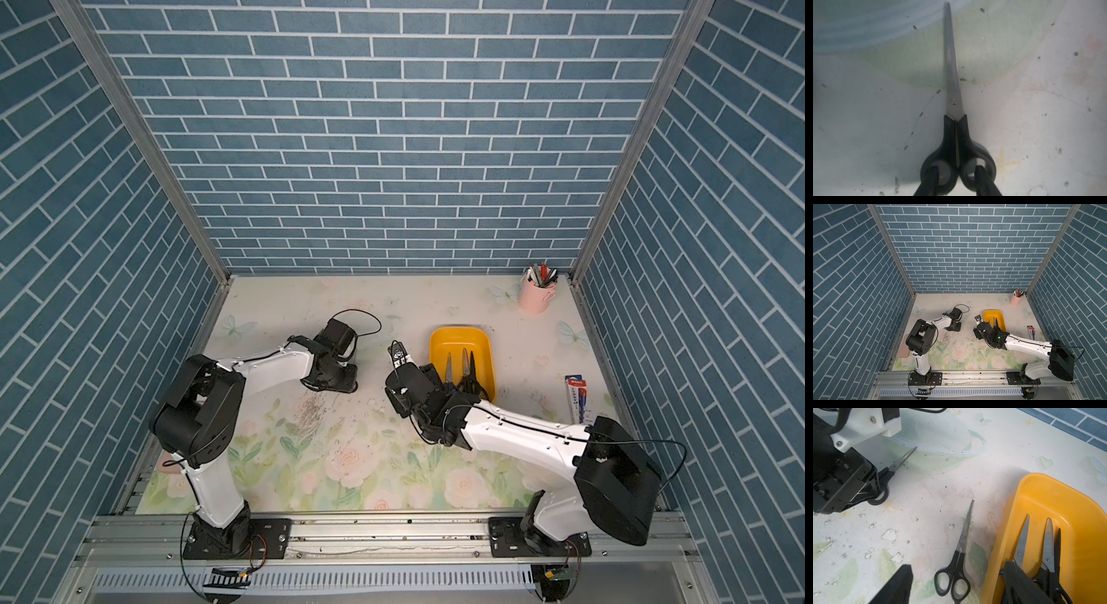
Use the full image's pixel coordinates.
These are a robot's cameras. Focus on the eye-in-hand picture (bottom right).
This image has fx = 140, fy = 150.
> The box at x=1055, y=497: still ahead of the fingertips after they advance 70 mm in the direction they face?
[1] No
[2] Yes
[2] Yes
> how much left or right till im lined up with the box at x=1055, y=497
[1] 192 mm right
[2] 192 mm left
[1] 192 mm right
